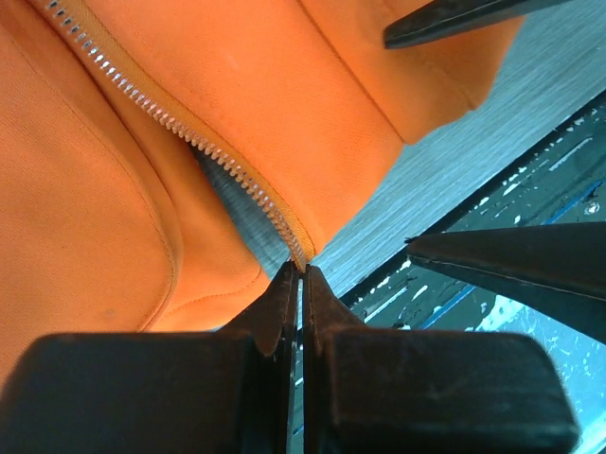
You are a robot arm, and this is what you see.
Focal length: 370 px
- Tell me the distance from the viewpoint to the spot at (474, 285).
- 4.6 in
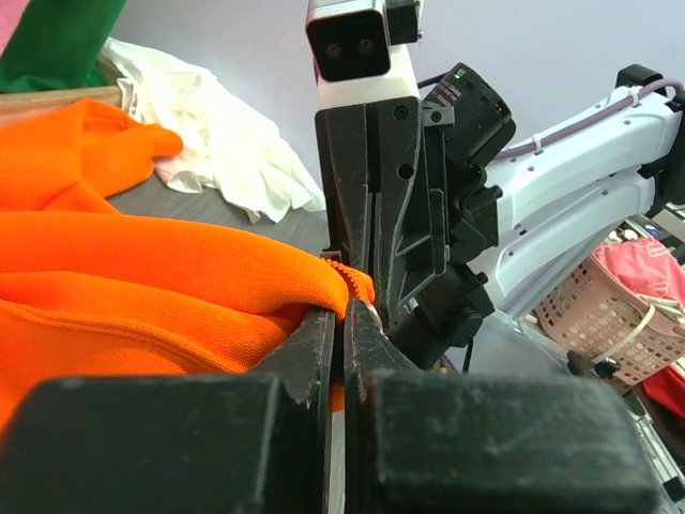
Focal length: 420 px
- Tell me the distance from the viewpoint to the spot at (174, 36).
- 26.6 in
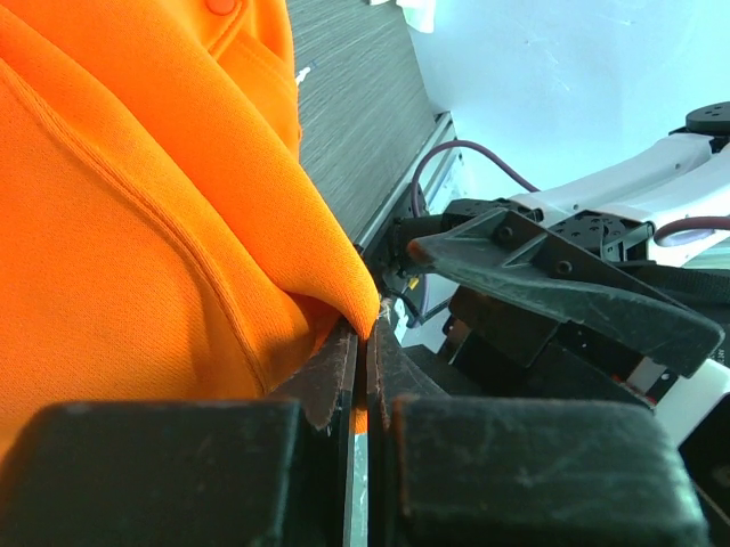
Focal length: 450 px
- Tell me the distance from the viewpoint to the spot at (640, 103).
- 23.4 in
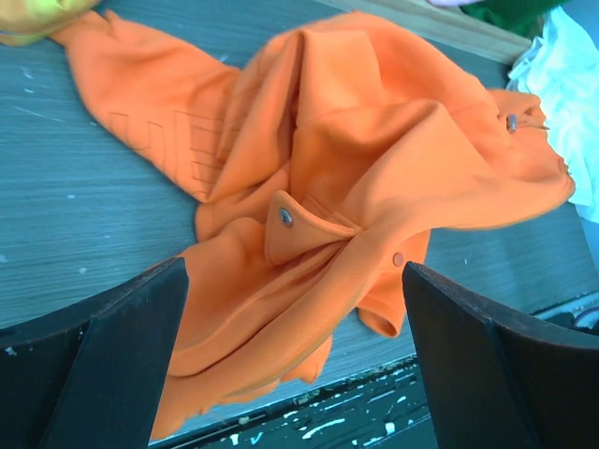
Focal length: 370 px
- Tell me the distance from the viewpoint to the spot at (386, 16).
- 21.7 in
